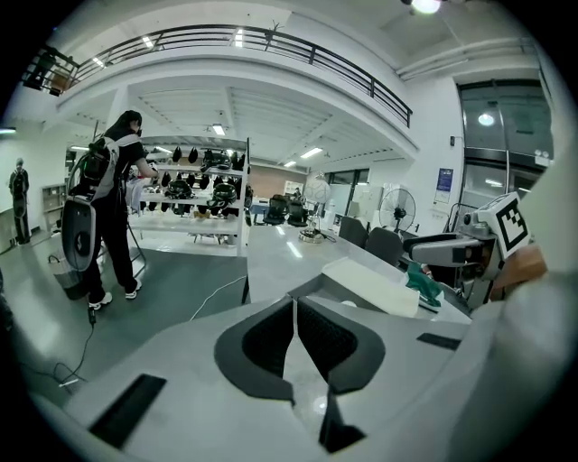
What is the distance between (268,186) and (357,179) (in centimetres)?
320.0

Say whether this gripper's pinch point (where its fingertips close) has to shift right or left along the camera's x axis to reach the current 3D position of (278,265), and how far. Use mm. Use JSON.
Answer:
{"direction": "left", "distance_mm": 52}

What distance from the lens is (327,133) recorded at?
275.8 cm

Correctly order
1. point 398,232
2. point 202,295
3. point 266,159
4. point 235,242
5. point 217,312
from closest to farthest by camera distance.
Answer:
point 217,312 → point 202,295 → point 398,232 → point 235,242 → point 266,159

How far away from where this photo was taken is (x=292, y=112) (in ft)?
7.080

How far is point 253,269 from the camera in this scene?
42.4 centimetres

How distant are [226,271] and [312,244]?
121.9 centimetres

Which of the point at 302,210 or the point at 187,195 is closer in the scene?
the point at 187,195

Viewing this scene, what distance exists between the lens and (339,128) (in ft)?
8.057

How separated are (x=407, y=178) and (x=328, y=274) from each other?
3531 millimetres

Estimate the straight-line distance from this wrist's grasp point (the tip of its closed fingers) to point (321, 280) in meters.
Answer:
0.263

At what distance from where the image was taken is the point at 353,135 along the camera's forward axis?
2604 millimetres

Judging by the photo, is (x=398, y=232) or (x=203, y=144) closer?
(x=398, y=232)

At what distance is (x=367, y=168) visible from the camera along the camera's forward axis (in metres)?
3.636

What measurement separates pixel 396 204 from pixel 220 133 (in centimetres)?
417.6

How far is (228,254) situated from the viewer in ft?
6.349

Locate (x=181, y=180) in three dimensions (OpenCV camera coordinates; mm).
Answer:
(-1450, -666, 1457)

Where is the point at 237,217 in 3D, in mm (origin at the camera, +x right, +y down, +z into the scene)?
(-952, -253, 2308)

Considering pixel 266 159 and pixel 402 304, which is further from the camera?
pixel 266 159

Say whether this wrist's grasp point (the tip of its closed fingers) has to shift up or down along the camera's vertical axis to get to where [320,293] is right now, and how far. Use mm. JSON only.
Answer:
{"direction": "down", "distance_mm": 114}

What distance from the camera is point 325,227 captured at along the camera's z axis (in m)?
4.864

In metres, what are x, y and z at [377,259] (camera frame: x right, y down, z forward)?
(0.469, 0.152, 0.660)

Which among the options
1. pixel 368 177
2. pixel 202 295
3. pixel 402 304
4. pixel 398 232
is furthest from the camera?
pixel 368 177

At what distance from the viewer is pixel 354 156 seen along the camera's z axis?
3.772 m

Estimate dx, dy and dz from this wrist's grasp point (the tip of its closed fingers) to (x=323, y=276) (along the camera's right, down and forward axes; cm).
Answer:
(7.8, 6.6, 23.5)

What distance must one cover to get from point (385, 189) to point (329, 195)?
9.630 ft

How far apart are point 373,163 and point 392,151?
0.686 m
